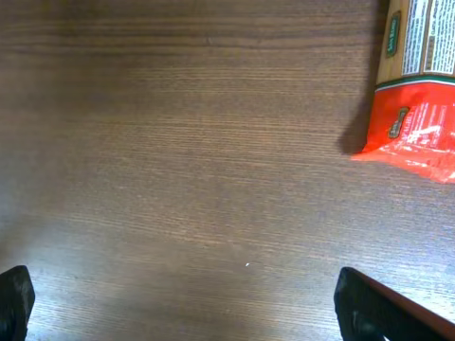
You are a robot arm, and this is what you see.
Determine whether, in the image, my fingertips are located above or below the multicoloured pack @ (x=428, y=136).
below
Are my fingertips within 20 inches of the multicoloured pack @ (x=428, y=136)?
yep
